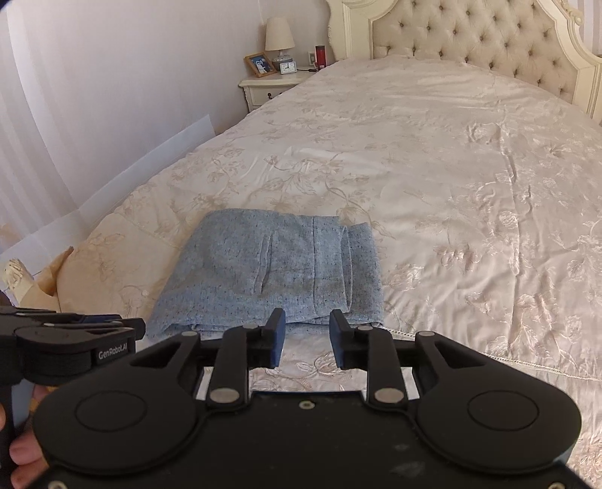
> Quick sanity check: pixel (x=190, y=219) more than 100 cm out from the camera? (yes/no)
No.
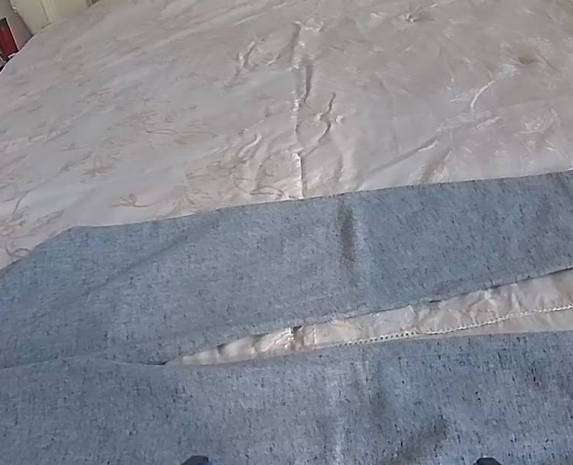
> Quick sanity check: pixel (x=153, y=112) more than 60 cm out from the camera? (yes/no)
Yes.
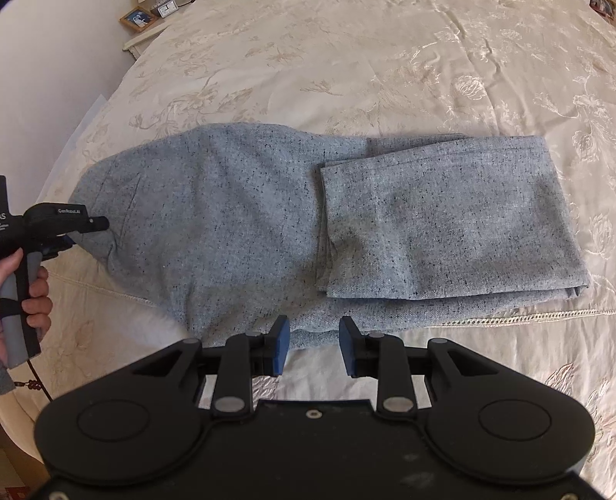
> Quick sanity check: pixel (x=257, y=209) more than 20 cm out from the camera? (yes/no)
Yes.
